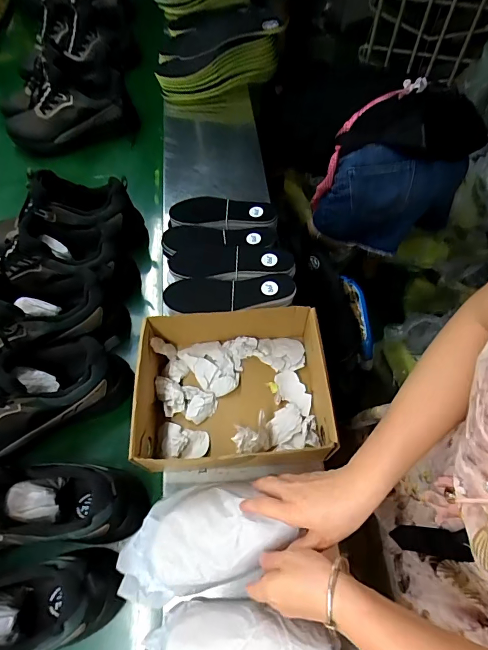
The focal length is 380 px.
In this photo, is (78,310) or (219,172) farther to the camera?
(219,172)

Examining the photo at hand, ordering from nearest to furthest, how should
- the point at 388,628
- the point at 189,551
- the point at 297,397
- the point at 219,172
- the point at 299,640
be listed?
the point at 388,628
the point at 299,640
the point at 189,551
the point at 297,397
the point at 219,172

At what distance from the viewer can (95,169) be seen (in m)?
0.989

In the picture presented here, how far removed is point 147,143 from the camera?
997 millimetres

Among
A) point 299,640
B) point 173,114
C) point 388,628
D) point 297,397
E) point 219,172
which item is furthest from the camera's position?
point 173,114

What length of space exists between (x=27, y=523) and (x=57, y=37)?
4.217ft

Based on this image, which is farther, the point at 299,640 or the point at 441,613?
the point at 441,613

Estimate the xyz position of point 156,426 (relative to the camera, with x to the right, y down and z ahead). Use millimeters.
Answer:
(-131, 152, 572)

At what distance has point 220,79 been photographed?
96.5 cm

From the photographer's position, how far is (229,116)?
110.4cm

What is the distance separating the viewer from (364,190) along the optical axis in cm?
85.1

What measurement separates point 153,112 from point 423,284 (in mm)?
1016

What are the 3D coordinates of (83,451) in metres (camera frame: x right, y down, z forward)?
(-0.255, 0.202, 0.610)

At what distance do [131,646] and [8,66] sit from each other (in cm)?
168.8

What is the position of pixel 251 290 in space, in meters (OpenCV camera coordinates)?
(0.011, -0.055, 0.621)

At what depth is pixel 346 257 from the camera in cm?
149.8

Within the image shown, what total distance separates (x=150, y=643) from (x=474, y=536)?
1.248 ft

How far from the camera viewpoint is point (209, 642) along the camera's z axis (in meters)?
0.416

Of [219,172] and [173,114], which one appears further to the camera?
[173,114]

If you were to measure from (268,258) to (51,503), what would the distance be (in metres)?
0.473

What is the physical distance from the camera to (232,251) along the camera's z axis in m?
0.660

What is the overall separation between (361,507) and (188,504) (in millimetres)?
227

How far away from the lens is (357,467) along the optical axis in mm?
401
